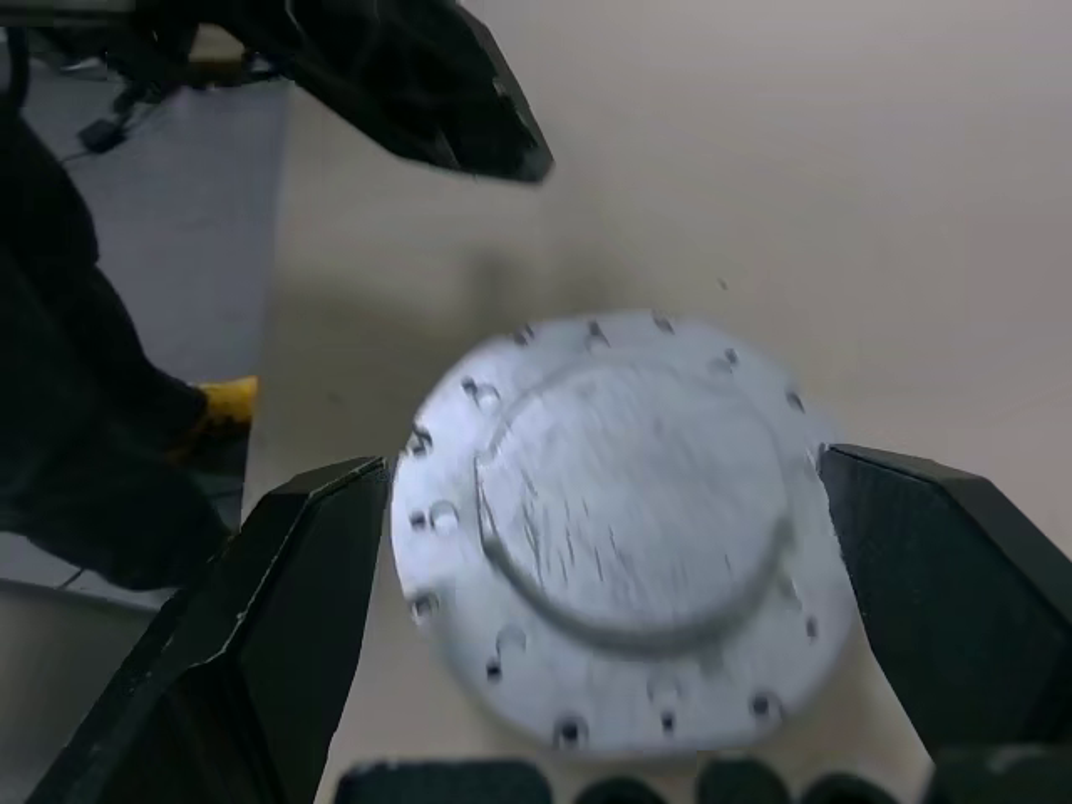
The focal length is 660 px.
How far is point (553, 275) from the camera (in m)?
0.210
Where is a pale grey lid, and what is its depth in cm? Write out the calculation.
Pixel: (610, 530)
Edges: (586, 316), (649, 755)
Apparent span = sqrt((649 - 586)^2 + (755 - 316)^2) = 443 px
Physical span: about 7.6 cm
Distance = focal length * physical span / apparent span = 660 * 7.6 / 443 = 11.3 cm
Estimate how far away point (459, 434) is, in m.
0.120
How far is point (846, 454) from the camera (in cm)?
9.5
